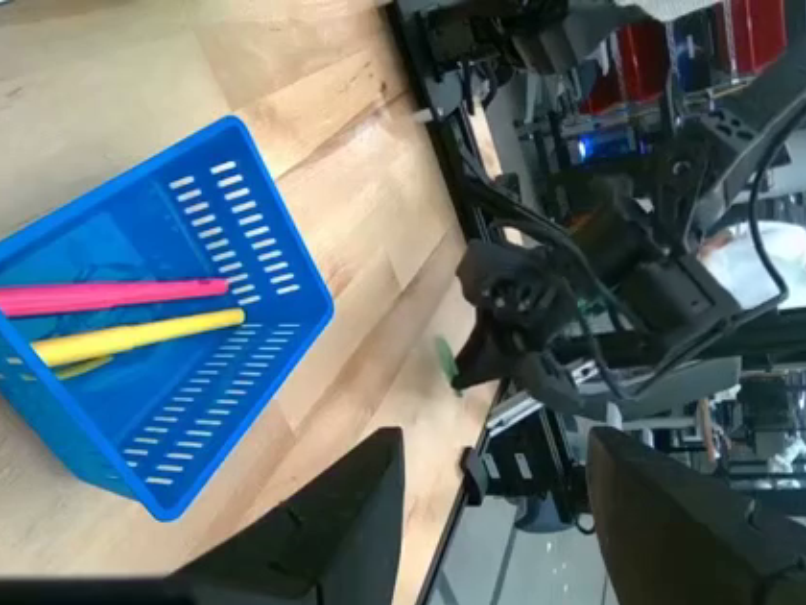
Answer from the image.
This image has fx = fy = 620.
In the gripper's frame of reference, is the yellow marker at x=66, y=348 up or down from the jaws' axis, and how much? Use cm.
down: 2.9cm
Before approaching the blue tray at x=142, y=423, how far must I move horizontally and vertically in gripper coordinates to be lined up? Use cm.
left: 15.0cm, down: 7.3cm
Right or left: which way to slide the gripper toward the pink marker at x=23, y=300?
left
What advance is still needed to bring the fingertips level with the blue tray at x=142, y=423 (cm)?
16.1cm
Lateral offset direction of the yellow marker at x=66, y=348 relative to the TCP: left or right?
left
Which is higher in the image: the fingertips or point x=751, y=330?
point x=751, y=330
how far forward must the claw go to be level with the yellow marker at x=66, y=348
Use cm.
13.8cm
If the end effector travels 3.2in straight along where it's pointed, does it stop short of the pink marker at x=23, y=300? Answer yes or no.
yes
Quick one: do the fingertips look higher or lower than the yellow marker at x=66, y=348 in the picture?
lower
